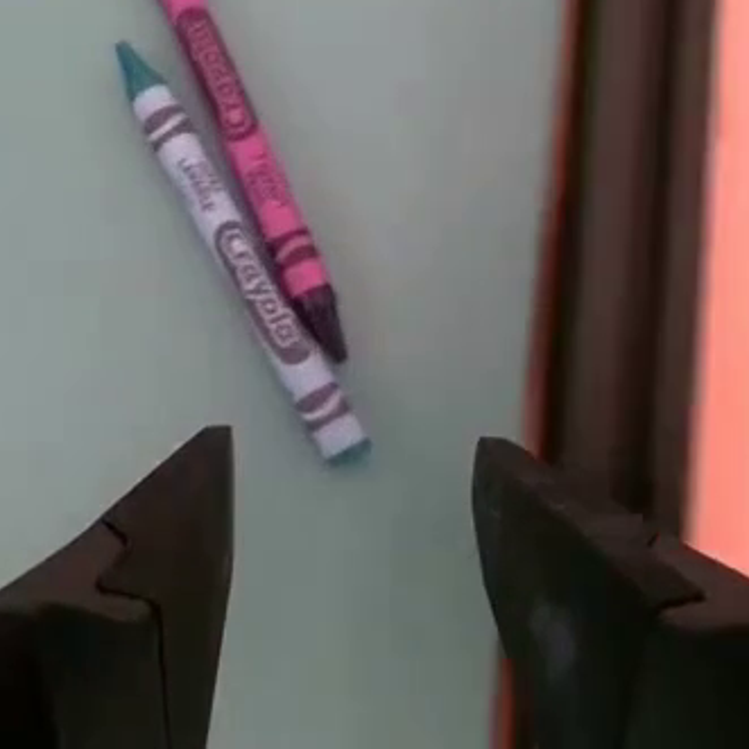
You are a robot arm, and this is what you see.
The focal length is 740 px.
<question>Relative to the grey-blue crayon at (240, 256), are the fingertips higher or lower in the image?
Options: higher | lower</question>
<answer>lower</answer>
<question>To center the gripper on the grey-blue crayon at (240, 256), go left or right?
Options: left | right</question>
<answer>left</answer>
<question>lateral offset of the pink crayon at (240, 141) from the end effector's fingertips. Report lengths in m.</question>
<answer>0.020 metres left</answer>
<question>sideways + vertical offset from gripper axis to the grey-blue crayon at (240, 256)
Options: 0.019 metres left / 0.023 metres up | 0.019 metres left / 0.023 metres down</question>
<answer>0.019 metres left / 0.023 metres up</answer>
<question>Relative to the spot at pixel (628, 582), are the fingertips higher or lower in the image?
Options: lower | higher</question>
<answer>higher</answer>
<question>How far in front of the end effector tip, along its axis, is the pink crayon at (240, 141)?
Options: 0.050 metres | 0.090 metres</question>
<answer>0.050 metres</answer>
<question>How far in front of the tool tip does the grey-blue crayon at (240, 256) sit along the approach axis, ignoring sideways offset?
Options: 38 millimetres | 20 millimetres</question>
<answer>38 millimetres</answer>
